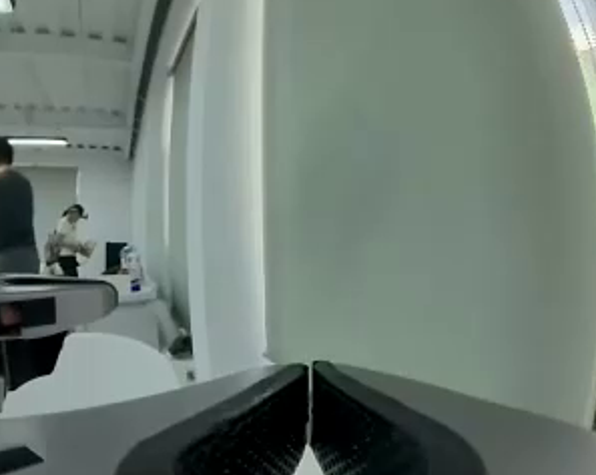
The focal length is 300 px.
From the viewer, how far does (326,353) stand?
0.661m

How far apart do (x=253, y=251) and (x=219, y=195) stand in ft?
0.647

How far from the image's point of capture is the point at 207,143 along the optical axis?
853mm

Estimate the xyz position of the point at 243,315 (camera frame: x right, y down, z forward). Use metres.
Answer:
(-0.165, 0.240, 0.911)

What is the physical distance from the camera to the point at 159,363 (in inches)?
46.06

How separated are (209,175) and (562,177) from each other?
819mm

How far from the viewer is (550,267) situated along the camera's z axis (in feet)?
0.905

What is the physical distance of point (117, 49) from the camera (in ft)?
8.896

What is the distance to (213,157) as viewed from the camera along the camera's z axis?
2.813ft

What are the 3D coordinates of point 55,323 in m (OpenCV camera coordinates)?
(-0.172, 0.065, 0.181)

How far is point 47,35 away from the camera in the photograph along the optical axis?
2339 mm

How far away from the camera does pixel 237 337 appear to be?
0.905 meters

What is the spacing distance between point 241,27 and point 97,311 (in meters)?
1.012

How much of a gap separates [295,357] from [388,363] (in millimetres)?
334

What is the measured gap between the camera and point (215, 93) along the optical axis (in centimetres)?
85.4

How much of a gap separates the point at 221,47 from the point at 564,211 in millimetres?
997

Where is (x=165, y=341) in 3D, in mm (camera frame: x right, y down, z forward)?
(-911, 731, 1969)

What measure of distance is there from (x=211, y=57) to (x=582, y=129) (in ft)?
3.145
